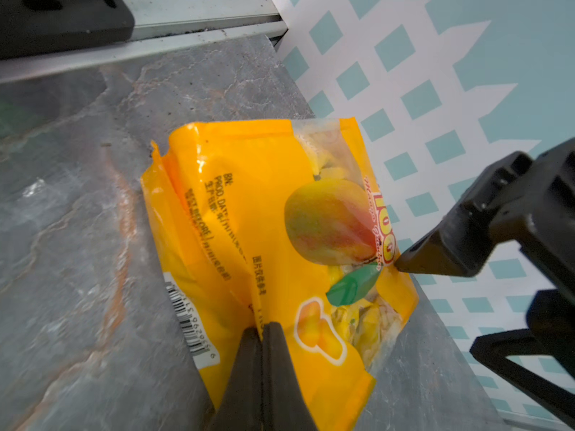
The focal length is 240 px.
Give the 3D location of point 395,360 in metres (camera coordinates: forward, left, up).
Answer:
(0.254, -0.105, -0.133)

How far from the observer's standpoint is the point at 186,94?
160 millimetres

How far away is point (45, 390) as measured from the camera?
7.8cm

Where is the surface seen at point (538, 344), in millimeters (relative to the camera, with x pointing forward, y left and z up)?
(157, -142, -69)

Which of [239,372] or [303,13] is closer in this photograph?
[239,372]

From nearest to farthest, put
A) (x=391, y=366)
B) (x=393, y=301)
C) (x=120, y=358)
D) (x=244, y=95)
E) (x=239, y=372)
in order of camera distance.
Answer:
(x=239, y=372) → (x=120, y=358) → (x=393, y=301) → (x=244, y=95) → (x=391, y=366)

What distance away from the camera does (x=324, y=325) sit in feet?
0.390

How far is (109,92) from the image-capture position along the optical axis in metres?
0.122

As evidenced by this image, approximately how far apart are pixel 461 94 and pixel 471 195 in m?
0.210

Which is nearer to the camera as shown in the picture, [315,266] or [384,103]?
[315,266]

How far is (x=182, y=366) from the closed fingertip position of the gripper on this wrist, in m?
0.048

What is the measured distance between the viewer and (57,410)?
7.9cm

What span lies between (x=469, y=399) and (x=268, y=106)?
0.438 m

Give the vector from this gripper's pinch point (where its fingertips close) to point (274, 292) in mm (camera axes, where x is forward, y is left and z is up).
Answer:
(5, -4, 19)

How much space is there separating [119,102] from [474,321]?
1.788ft

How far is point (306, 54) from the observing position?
0.311m

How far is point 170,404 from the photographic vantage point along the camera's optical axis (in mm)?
105

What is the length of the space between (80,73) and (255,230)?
12.3 cm

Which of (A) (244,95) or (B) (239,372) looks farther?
(A) (244,95)

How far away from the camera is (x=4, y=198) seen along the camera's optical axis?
8.2cm

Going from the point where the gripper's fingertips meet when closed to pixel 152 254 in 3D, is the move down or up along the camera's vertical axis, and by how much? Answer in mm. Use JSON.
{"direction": "up", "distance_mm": 30}

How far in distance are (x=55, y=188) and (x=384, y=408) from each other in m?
0.274

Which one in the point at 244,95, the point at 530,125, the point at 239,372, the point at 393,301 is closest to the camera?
the point at 239,372

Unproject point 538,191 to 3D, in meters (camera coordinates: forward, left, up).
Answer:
(0.106, -0.097, 0.009)

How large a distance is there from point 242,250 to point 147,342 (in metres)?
0.062

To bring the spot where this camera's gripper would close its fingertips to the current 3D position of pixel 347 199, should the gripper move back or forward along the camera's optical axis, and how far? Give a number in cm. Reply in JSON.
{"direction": "forward", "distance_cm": 4.6}

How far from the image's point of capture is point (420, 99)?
0.962 ft
